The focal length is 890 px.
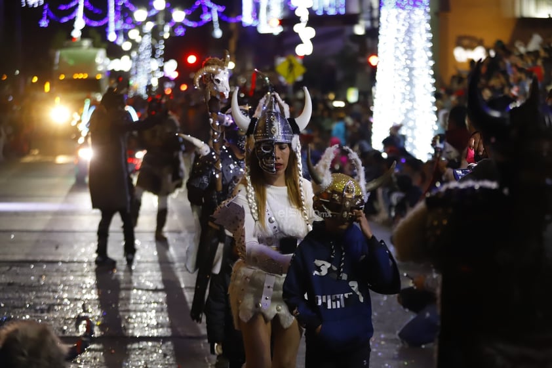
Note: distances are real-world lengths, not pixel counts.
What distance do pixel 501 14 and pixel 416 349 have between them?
73.7ft

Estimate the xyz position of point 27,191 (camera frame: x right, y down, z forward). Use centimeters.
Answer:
(-570, 18, 2041)

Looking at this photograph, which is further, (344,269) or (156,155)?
(156,155)

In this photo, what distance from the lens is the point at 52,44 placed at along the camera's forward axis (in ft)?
189

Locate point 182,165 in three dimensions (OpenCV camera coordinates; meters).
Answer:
(-1.43, -0.28, 13.63)

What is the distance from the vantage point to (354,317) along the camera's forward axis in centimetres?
468

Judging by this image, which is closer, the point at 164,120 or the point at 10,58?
the point at 164,120

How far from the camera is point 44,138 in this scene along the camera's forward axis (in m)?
36.1

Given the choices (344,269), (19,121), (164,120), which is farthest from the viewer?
(19,121)

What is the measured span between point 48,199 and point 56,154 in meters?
15.9

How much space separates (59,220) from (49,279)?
5292mm

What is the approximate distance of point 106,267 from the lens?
11.3 metres

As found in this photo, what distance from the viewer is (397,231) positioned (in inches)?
144

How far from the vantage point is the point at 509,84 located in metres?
14.9

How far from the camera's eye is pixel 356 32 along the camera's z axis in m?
47.2

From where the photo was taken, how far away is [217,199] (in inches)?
289

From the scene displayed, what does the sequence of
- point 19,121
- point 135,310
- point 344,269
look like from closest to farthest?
point 344,269 → point 135,310 → point 19,121

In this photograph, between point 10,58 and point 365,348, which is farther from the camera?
point 10,58

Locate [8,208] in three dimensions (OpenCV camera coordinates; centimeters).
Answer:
(-516, 47, 1720)

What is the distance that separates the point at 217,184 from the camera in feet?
23.9

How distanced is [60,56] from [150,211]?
2302cm

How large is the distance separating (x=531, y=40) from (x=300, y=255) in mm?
19227

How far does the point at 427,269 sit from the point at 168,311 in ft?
11.0
